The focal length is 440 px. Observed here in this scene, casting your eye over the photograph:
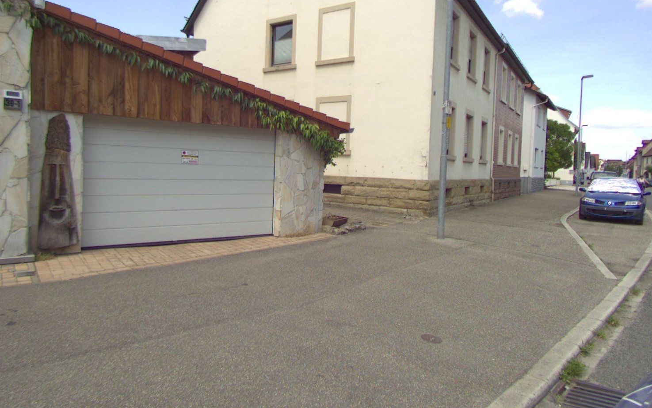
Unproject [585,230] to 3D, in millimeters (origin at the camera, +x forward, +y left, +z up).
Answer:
(12576, -6926, -654)

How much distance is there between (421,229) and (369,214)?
296cm

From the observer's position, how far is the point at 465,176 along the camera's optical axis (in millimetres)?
16436

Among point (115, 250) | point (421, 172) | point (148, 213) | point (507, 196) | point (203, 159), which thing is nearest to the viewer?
point (115, 250)

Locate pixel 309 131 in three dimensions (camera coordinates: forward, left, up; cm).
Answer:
(819, 31, 131)

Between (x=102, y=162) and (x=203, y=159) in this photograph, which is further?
(x=203, y=159)

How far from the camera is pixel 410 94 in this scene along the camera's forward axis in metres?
13.1

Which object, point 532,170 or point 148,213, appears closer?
point 148,213

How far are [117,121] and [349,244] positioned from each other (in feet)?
14.2

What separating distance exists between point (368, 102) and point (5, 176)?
10.5 metres

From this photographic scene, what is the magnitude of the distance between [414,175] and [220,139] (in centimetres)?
716

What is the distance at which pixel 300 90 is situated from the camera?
49.3 feet

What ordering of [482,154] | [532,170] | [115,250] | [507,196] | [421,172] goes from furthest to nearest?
[532,170] → [507,196] → [482,154] → [421,172] → [115,250]

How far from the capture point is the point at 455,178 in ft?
49.6

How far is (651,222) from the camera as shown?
1554 centimetres

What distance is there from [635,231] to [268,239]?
10.7 meters

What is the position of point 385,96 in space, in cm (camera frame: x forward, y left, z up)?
(1349, -179, 317)

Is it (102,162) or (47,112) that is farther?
(102,162)

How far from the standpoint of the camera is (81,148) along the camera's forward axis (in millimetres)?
6129

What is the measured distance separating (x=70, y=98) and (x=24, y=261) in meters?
2.20

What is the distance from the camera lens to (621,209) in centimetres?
1489

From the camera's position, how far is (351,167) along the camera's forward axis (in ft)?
46.6

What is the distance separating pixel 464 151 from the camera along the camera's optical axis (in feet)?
52.8
